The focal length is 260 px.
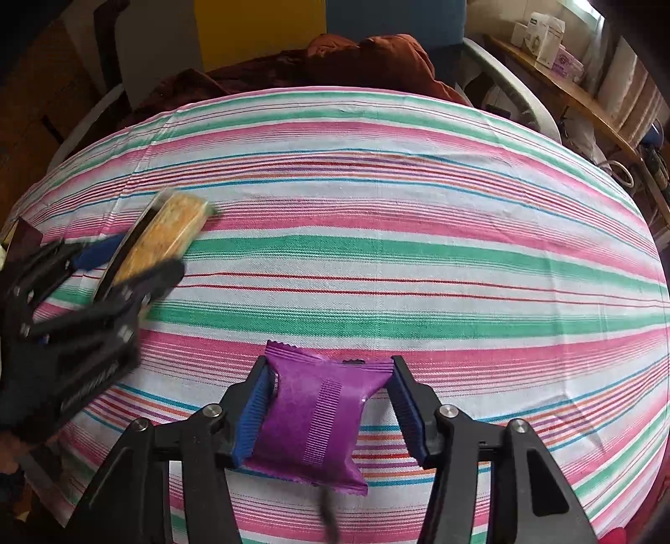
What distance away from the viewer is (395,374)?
0.101 meters

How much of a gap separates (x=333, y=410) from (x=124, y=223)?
0.210 meters

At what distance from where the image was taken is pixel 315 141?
174 millimetres

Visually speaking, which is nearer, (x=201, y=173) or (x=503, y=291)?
(x=503, y=291)

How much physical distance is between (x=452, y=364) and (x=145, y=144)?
34.0 centimetres

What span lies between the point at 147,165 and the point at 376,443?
0.288m

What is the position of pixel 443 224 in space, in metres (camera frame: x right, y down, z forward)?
(0.072, -0.042, 0.147)

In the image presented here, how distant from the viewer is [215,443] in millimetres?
62

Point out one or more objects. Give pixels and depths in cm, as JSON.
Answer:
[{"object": "purple pouch", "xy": [318, 414], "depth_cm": 9.0}]

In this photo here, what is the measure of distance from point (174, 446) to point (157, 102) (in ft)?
2.067

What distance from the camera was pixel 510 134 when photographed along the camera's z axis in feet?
0.601

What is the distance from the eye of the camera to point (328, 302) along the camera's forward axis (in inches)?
5.24

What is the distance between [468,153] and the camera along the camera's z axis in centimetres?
16.8

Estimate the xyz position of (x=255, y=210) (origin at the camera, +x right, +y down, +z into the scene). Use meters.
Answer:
(-0.047, -0.052, 0.154)

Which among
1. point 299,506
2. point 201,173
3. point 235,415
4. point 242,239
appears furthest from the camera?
point 201,173

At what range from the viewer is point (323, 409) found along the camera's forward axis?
0.091 meters

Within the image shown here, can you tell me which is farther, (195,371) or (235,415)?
(195,371)

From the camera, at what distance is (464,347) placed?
12.2 cm
